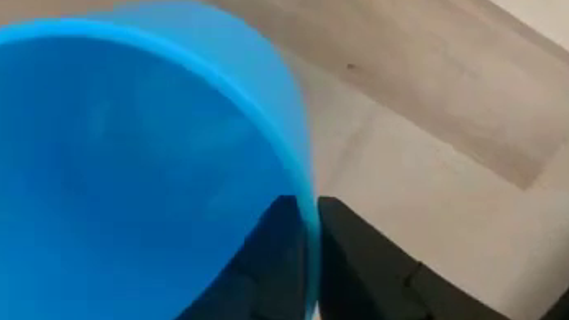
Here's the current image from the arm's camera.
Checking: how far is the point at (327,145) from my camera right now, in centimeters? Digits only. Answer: 18.3
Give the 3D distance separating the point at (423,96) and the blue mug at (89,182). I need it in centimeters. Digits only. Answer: 10.8
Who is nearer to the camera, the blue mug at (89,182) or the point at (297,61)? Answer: blue mug at (89,182)
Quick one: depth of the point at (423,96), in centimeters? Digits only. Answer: 17.6
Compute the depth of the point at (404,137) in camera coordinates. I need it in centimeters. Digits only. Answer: 18.1
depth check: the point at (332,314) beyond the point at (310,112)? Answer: No
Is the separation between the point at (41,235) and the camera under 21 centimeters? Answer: Yes
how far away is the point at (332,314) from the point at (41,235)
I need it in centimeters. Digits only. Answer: 7.7
